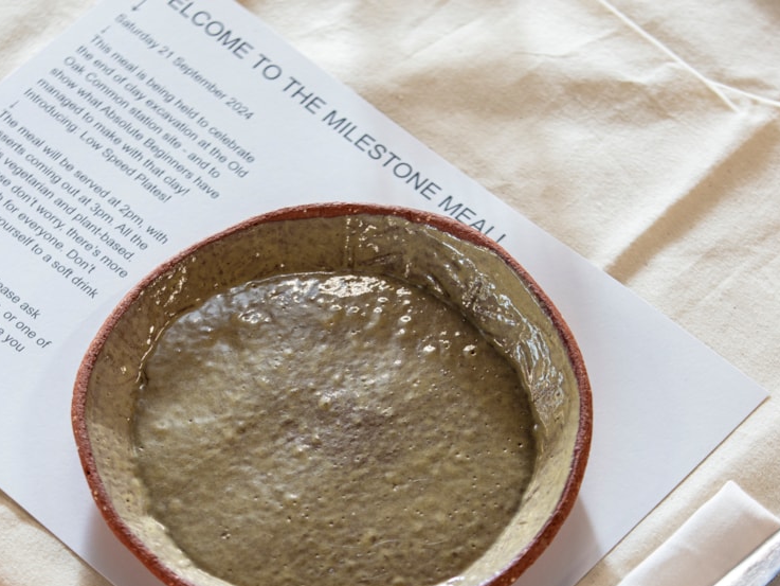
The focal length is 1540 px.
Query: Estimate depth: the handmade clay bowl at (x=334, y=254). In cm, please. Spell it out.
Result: Fifty-nine centimetres
